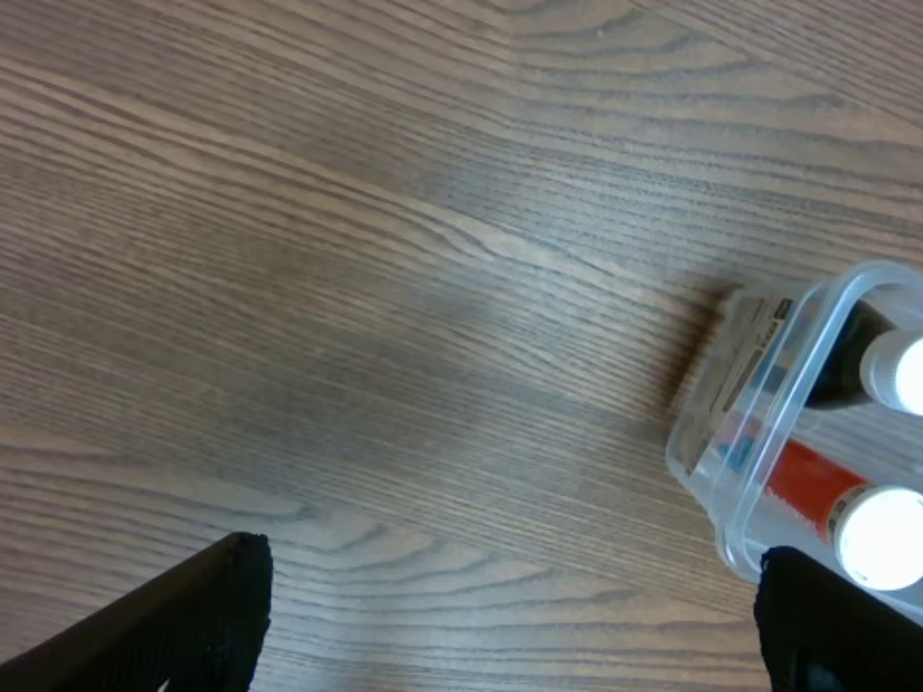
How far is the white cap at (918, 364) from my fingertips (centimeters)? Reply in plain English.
Measured at the fingertips, my distance to the white cap at (918, 364) is 19.0cm.
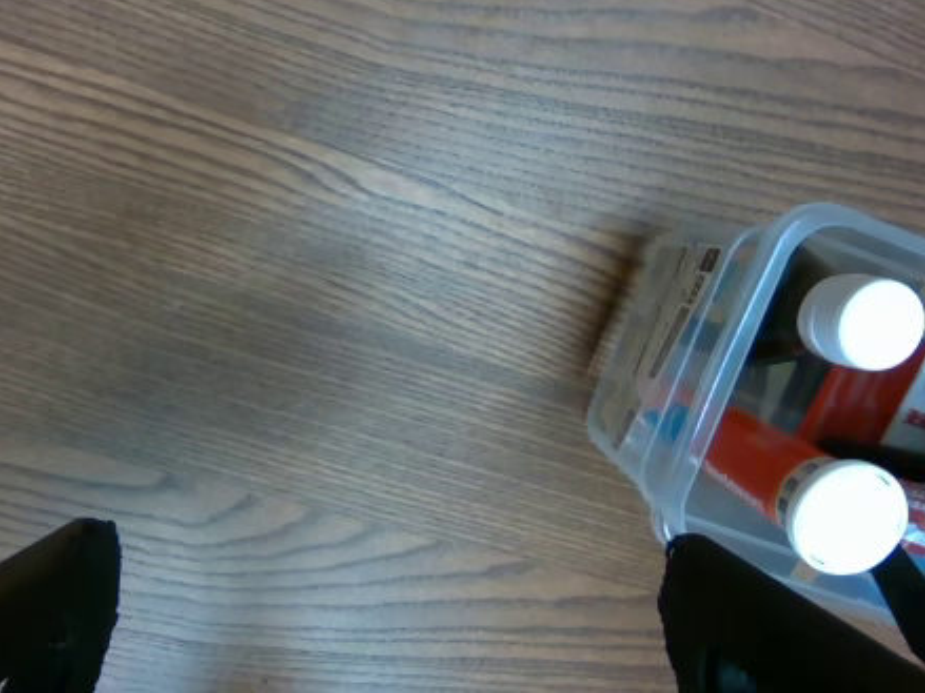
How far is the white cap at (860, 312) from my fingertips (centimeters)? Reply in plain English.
Measured at the fingertips, my distance to the white cap at (860, 312) is 19.2cm.
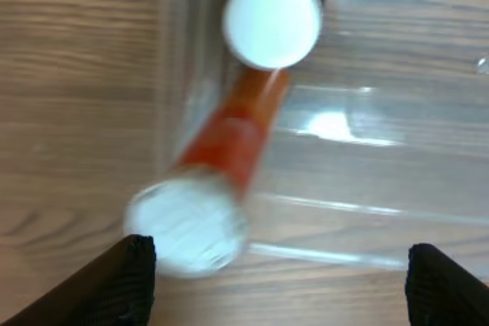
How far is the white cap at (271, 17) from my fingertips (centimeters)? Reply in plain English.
Measured at the fingertips, my distance to the white cap at (271, 17) is 6.9cm.
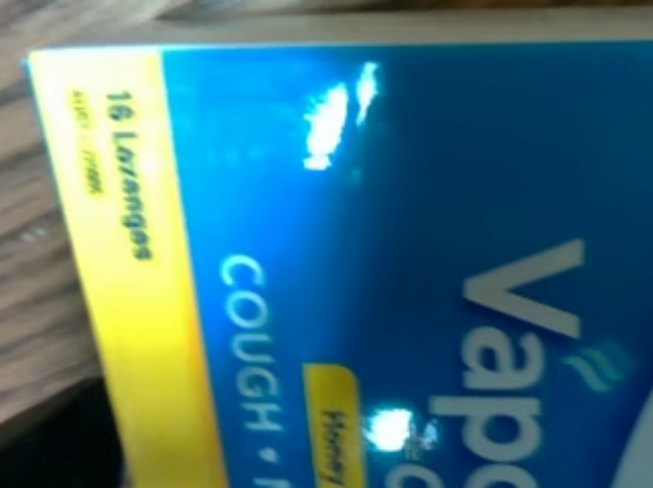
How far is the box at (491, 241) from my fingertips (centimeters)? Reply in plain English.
Measured at the fingertips, my distance to the box at (491, 241) is 4.6cm.
